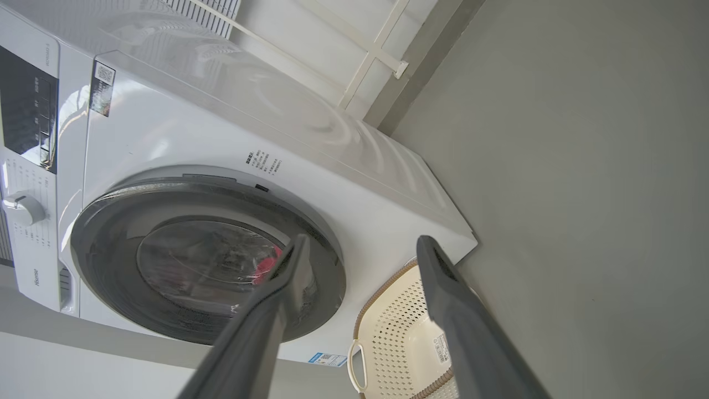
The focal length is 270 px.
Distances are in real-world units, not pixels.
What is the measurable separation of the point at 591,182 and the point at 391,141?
1.648 feet

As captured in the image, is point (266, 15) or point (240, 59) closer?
point (240, 59)

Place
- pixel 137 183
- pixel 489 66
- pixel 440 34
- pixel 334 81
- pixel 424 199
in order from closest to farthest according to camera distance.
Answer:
pixel 137 183 → pixel 424 199 → pixel 489 66 → pixel 440 34 → pixel 334 81

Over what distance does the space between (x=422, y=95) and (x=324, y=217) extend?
0.798m

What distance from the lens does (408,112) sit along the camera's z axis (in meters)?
1.110

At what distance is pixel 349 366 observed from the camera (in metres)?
0.571

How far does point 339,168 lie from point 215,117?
194 millimetres

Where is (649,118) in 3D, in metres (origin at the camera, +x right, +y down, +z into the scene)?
(0.456, -0.124, 0.394)

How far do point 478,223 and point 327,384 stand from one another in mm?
723

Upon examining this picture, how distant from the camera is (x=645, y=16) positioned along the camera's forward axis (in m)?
0.445

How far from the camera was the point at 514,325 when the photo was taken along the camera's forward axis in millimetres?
459

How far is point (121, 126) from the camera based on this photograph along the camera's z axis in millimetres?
352

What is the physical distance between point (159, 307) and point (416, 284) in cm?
54.2

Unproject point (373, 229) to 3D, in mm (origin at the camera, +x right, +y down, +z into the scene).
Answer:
(37, 56, 505)

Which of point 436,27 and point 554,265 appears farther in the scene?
point 436,27

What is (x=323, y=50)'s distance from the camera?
1110mm

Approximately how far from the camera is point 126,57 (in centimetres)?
34.2

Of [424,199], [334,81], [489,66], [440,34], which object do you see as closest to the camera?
[424,199]

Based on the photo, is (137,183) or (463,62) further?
(463,62)

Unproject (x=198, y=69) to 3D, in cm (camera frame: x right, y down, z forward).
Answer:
(-25.5, -21.4, 44.0)

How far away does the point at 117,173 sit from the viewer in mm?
388

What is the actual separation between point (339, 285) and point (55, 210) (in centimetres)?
48.2

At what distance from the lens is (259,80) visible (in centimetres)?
56.1
